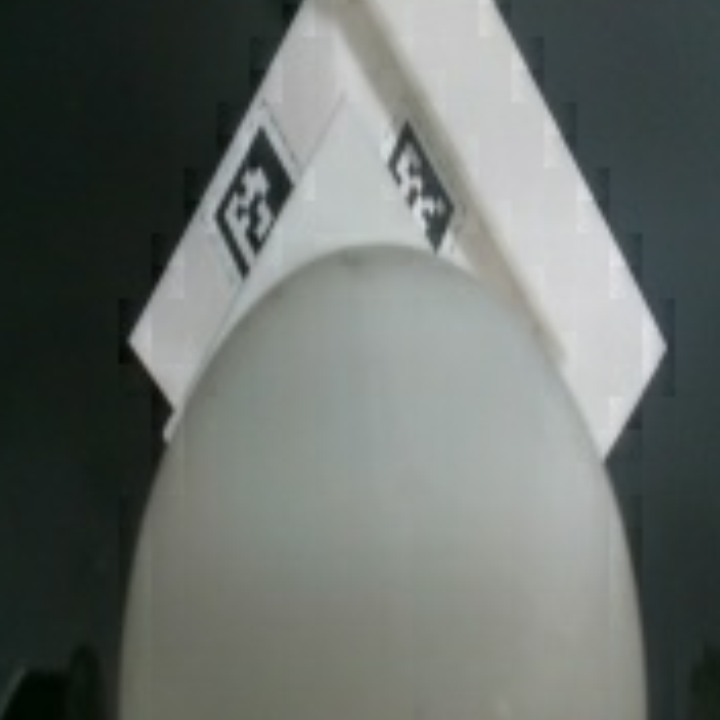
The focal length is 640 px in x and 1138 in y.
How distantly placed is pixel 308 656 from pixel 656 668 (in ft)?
0.630

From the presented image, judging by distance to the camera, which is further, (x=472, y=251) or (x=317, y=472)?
(x=472, y=251)

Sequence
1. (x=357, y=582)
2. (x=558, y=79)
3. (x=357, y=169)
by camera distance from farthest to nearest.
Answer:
(x=558, y=79), (x=357, y=169), (x=357, y=582)

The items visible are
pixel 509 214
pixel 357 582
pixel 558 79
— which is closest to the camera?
pixel 357 582

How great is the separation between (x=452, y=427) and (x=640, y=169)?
6.06 inches

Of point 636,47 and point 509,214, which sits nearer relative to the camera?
point 509,214

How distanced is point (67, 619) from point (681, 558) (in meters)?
0.203

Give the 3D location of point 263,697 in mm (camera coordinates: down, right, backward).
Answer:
(21, -11, -71)

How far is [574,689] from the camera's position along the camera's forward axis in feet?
0.236

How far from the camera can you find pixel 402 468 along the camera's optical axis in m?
0.072

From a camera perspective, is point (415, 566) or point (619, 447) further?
point (619, 447)

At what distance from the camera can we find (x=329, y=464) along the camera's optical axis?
0.072 m

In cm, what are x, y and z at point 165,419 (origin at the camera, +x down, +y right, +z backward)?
(1.0, -6.0, -20.0)

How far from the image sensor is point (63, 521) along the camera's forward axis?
0.202 metres

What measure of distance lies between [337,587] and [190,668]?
18 mm

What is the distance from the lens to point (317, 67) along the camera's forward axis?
176 millimetres

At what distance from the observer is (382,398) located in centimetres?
7.3

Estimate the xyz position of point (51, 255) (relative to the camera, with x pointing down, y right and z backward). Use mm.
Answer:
(-17, -91, -192)

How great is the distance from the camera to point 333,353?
0.074 meters

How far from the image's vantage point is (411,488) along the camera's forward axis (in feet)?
0.236

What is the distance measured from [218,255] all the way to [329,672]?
0.120 m

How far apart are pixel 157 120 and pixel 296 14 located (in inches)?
1.78

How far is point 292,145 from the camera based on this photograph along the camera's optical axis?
175 millimetres
